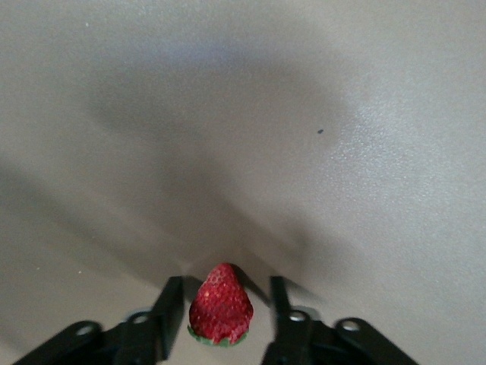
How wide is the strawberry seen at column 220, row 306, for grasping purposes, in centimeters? 2.7 centimeters.
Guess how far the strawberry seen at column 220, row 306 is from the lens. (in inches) 5.2 inches.
